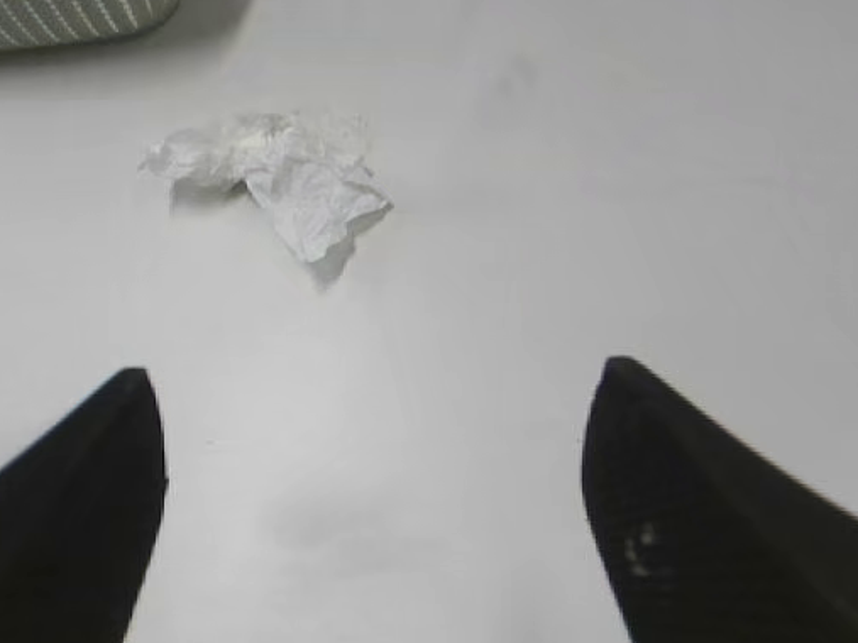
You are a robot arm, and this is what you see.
(1) Should the jaws be shifted right to match up with the shorter crumpled white wad at (x=276, y=181)?
Solution: No
(2) Going 10 cm along the direction the fingers point: short of the shorter crumpled white wad at (x=276, y=181) still?
Solution: Yes
